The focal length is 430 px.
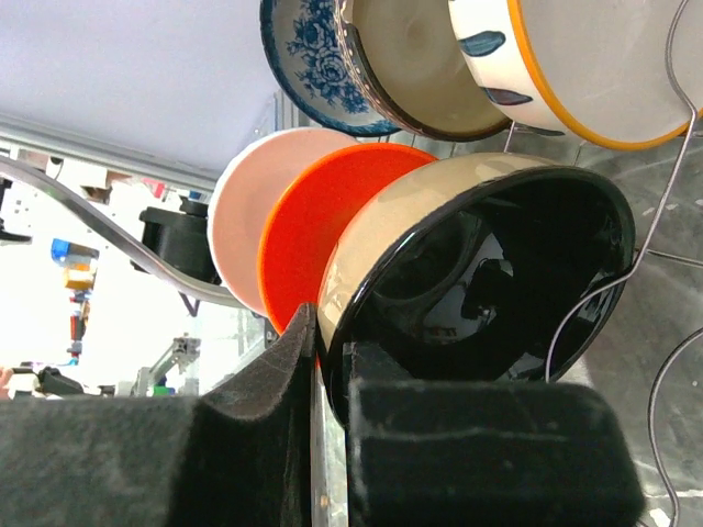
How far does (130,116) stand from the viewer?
2.194ft

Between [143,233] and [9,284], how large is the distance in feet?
8.458

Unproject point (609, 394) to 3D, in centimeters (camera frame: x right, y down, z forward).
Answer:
(11.2, 6.0, 19.2)

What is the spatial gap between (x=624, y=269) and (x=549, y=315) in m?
0.033

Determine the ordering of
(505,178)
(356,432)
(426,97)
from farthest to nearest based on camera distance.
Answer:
(426,97), (505,178), (356,432)

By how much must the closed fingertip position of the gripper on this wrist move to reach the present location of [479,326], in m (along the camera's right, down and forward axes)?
(0.053, 0.011, 0.030)

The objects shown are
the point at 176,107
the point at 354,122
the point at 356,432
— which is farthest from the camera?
the point at 176,107

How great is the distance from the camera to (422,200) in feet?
0.379

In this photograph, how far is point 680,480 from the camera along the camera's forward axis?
165 mm

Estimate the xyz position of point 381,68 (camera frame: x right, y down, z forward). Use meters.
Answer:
(0.009, -0.083, 0.186)

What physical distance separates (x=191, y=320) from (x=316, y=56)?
28.90 inches

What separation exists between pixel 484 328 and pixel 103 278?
2758 millimetres

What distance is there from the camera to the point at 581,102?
132mm

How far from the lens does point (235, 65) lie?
604 mm

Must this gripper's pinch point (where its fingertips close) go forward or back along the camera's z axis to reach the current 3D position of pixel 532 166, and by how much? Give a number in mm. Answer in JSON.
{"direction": "back", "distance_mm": 32}

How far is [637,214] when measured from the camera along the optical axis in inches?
7.69

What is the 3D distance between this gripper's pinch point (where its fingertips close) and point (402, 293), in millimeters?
27

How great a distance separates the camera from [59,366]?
226.0 cm

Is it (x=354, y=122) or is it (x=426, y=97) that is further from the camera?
(x=354, y=122)

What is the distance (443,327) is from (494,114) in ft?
0.363

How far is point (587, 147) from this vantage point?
0.728ft

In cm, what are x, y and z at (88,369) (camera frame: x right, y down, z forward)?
(-142.9, 57.4, 225.1)

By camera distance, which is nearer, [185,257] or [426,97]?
[426,97]

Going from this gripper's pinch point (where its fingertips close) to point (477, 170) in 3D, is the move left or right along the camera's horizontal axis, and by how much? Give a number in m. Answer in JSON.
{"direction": "right", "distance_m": 0.035}

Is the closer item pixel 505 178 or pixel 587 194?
pixel 505 178

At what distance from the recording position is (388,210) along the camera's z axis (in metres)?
0.121

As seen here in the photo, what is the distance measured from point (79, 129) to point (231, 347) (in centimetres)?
42.4
